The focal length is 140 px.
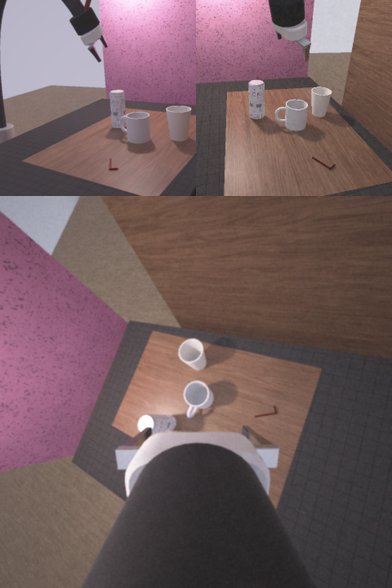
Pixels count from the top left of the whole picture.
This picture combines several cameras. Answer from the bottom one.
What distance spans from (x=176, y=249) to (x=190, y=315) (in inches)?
14.13

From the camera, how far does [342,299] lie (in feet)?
1.581

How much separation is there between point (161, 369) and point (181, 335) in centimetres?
15.3

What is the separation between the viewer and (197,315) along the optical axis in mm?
846

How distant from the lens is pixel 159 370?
0.528 metres

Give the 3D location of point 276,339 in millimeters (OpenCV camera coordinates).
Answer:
(479, -313, 806)

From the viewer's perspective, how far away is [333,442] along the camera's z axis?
341mm

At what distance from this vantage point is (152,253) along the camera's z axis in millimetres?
554

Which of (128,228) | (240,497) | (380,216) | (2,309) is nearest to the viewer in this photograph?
(240,497)

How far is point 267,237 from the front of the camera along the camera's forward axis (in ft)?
1.288

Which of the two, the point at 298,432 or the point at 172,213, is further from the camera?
the point at 172,213

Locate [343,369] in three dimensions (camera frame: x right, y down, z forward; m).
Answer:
(0.394, -0.061, 0.364)

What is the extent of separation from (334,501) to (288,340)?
29.52 inches

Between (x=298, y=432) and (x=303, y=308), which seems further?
(x=303, y=308)

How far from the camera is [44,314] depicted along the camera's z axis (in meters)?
0.426

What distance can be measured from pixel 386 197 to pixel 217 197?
357 mm

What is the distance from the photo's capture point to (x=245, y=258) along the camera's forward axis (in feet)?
1.513
